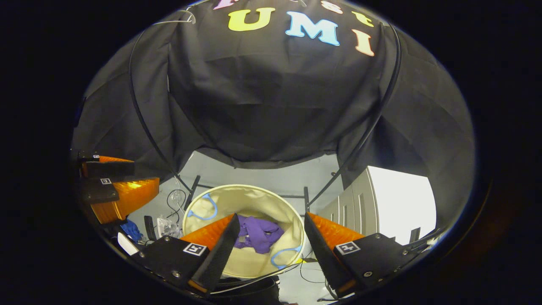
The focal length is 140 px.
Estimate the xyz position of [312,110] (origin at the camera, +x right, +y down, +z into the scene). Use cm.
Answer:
(24.7, -30.8, 75.0)

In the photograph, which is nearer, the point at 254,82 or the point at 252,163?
the point at 254,82

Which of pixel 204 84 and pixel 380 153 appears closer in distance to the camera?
pixel 204 84

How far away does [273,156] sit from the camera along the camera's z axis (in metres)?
0.937

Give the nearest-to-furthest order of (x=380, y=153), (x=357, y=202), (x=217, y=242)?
(x=217, y=242), (x=357, y=202), (x=380, y=153)

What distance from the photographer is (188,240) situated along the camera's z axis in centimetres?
7.4

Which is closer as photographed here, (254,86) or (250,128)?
(254,86)

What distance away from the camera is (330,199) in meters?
0.854

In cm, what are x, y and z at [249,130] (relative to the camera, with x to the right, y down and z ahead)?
(-13.5, -17.4, 79.2)

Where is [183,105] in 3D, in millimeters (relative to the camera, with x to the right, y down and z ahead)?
(-590, -378, 703)

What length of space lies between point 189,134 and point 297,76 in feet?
2.652

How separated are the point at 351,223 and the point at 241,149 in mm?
768

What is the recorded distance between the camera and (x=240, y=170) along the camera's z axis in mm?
929

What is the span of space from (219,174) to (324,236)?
910 mm

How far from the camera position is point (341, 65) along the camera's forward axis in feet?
1.839

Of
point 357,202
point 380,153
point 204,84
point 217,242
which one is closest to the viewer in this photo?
point 217,242

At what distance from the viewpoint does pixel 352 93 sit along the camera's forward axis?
69.8 centimetres

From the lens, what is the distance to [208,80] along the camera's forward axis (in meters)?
0.604

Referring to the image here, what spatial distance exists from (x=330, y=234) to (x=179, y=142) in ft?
3.360

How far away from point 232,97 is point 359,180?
0.746 meters

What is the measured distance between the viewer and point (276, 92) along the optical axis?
646 millimetres

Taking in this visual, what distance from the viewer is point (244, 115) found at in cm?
73.0

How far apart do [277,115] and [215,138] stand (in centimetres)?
43.7
